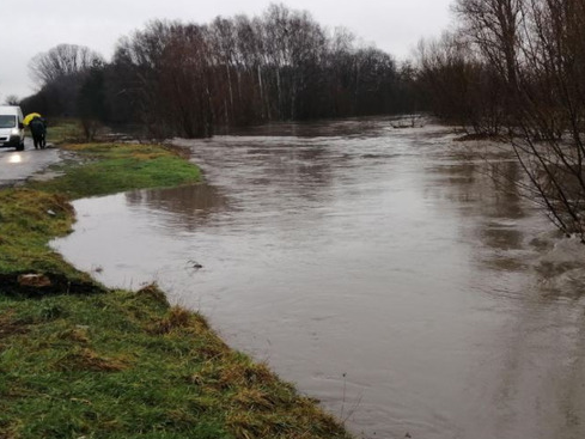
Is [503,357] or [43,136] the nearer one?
[503,357]

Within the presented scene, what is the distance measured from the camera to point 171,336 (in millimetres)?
7601

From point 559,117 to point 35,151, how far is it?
31.5 metres

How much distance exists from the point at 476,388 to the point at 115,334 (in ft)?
12.1

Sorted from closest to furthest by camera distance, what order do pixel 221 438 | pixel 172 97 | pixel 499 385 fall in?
pixel 221 438, pixel 499 385, pixel 172 97

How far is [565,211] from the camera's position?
554 inches

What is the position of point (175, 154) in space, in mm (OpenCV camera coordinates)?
(-5788, -3240, 35943)

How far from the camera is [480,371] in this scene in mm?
7032

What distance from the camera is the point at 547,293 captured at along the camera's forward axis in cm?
949

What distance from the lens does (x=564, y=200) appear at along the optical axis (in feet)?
40.0

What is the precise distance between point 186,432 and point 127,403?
614 millimetres

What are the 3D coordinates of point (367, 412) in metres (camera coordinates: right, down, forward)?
(0.69, 1.75, 6.33)

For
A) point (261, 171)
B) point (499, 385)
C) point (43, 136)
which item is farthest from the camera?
point (43, 136)

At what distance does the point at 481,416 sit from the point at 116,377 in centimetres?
313

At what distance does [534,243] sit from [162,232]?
781 cm

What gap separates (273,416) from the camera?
566 cm

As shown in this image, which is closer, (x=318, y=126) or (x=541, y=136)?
(x=541, y=136)

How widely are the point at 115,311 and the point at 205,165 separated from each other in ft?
79.5

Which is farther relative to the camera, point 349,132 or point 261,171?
point 349,132

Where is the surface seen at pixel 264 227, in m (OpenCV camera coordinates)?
(-0.58, 0.18, 15.50)

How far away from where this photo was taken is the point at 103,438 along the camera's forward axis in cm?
468

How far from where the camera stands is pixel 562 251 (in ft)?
38.7

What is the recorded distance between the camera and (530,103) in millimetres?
12086
